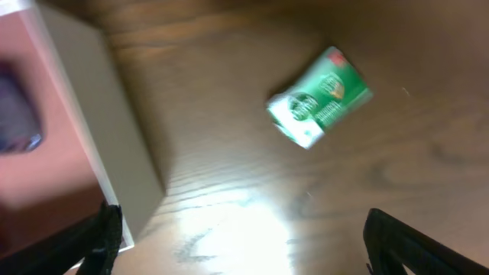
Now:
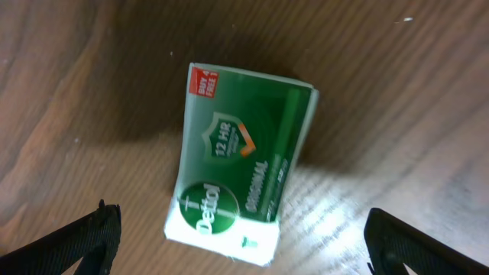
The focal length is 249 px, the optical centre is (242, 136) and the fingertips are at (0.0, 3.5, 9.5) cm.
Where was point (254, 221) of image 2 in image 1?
[317, 124]
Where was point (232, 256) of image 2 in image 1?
[291, 136]
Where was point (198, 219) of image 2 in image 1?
[293, 108]
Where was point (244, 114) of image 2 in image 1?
[344, 81]
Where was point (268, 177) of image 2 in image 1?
[335, 110]
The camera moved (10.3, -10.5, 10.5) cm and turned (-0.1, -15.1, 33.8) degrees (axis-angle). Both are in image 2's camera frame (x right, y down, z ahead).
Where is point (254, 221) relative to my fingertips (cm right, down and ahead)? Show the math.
In image 1: (317, 124)
Lens distortion: small
With the camera's turn undone = (317, 124) rotated by (0.1, 15.1, -33.8) degrees = (370, 58)
Parallax in y = 58 - 221 = -163 px
Pixels from centre = 58 - 136 = -78 px
Depth = (focal length · move down - pixels from centre · move ahead) / parallax = (249 · (-10.5) - (-78) · 10.5) / (-163) = (-2614.5 - (-819)) / (-163) = -1795.5 / (-163) = 11.0 cm
Right of the camera = (x - centre x) · depth / focal length = (254 - 242) · 11.0 / 249 = 0.5 cm
Down from the camera = (y - centre y) · depth / focal length = (221 - 136) · 11.0 / 249 = 3.8 cm
Offset = (right, down, depth) - fingertips = (0.5, 3.8, 11.0) - (0.0, 3.5, 9.5) = (0.5, 0.3, 1.5) cm
Would the fingertips close on that exact spot? maybe
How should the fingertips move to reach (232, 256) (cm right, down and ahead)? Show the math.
In image 1: (291, 136)
Lens distortion: small
With the camera's turn undone = (291, 136) rotated by (0.1, 15.1, -33.8) degrees = (351, 86)
Parallax in y = 86 - 256 = -170 px
Pixels from centre = 86 - 136 = -50 px
Depth = (focal length · move down - pixels from centre · move ahead) / parallax = (249 · (-10.5) - (-50) · 10.5) / (-170) = (-2614.5 - (-525)) / (-170) = -2089.5 / (-170) = 12.3 cm
Right of the camera = (x - centre x) · depth / focal length = (232 - 242) · 12.3 / 249 = -0.5 cm
Down from the camera = (y - centre y) · depth / focal length = (256 - 136) · 12.3 / 249 = 5.9 cm
Offset = (right, down, depth) - fingertips = (-0.5, 5.9, 12.3) - (0.0, 3.5, 9.5) = (-0.5, 2.4, 2.8) cm
Would the fingertips close on that exact spot? no
